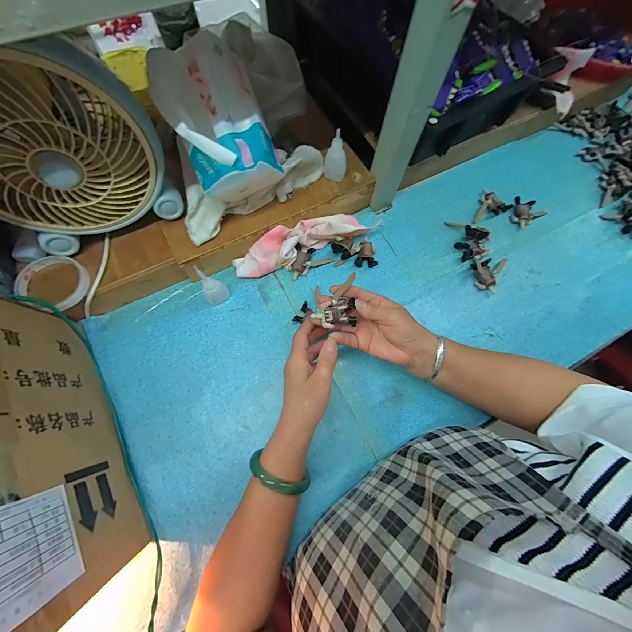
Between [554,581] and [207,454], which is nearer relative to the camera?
[554,581]

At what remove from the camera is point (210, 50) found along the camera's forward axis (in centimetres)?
31.6

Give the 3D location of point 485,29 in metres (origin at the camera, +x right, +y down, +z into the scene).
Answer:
(0.260, -0.441, 0.418)

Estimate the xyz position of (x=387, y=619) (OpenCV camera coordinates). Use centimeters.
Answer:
(4.5, 18.9, 17.0)

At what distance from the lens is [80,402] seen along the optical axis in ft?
1.096

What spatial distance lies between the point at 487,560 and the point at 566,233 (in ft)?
1.960

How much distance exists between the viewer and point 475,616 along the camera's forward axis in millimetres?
157

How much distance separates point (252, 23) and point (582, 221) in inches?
27.02

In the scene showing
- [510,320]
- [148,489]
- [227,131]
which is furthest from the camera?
[510,320]

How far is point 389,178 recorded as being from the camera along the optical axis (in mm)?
453

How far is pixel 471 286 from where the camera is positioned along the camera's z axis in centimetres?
48.0

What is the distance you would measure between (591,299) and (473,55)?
1.457ft

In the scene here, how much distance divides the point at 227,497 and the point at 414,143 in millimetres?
563

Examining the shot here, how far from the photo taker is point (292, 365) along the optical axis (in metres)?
0.324

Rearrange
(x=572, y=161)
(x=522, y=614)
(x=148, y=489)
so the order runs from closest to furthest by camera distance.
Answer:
(x=522, y=614) < (x=148, y=489) < (x=572, y=161)

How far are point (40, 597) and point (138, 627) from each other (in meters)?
0.194

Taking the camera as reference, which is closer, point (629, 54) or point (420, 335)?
point (420, 335)

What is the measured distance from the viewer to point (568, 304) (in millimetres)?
473

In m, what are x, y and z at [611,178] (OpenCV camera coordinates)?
(0.613, -0.285, 0.563)

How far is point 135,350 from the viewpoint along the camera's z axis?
1.372ft

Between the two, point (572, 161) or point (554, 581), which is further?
point (572, 161)

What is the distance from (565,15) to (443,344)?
2.936ft

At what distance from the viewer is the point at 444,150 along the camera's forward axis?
46.7 cm
